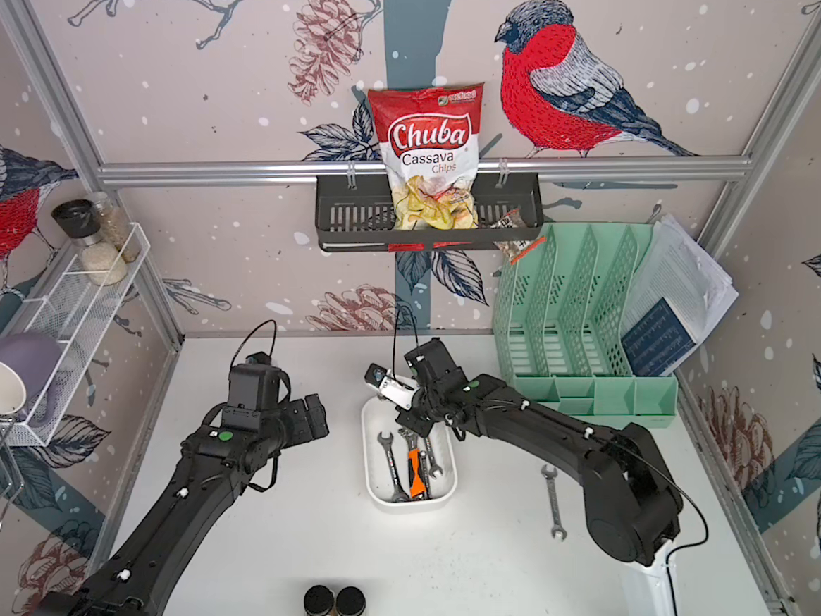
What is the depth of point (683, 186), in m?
1.014
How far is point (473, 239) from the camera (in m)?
0.917
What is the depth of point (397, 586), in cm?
85.7
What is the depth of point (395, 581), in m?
0.864
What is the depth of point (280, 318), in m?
1.252
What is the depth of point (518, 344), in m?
1.216
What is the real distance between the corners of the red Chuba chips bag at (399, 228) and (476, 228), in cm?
13.4
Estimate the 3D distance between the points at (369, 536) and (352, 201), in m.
0.619
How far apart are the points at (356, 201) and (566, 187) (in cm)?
42.5
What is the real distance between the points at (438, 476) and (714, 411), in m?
0.621
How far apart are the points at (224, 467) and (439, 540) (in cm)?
47.9
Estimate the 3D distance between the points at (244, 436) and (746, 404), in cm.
94.5
